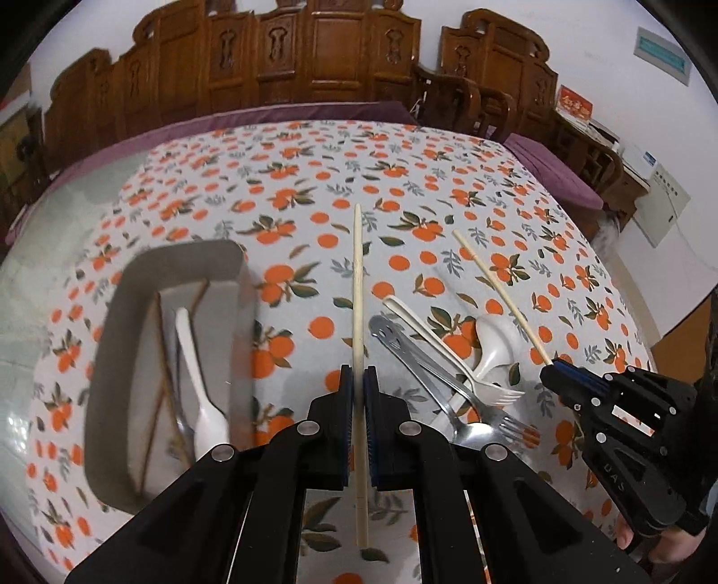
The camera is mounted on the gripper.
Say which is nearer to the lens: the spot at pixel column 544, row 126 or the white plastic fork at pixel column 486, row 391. The white plastic fork at pixel column 486, row 391.
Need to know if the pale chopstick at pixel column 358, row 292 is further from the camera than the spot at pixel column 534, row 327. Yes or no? No.
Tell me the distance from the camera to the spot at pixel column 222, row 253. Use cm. 20.7 cm.
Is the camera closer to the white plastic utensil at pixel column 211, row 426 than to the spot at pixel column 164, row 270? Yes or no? Yes.
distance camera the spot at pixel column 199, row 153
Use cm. 39.7 cm.
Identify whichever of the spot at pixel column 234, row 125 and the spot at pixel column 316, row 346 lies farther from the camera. The spot at pixel column 234, row 125.
